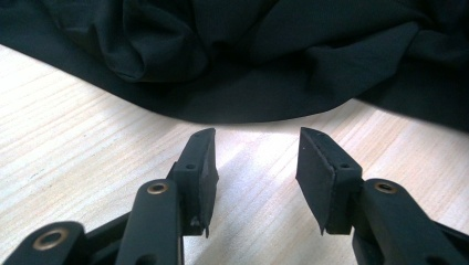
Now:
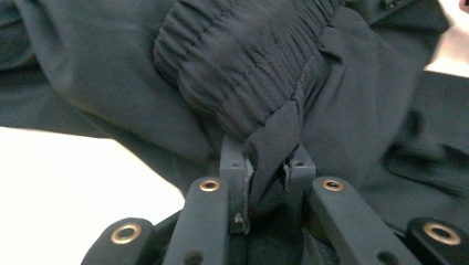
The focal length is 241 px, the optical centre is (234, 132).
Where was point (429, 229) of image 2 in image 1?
out of view
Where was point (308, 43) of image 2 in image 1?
out of view
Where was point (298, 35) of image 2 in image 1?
out of view
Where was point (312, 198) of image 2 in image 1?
on the gripper
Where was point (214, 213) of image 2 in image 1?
on the gripper
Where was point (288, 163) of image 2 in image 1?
on the gripper
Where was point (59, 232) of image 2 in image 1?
out of view
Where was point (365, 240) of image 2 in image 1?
on the gripper
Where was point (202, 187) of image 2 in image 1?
on the gripper
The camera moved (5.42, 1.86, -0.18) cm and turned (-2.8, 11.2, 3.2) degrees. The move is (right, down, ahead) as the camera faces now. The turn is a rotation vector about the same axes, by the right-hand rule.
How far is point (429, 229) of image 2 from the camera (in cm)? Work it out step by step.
Same point in image 1: out of view, so can't triangulate
Estimated depth ~ 5.3 cm
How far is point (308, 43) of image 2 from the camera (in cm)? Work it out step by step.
Same point in image 1: out of view, so can't triangulate
Estimated depth ~ 9.5 cm
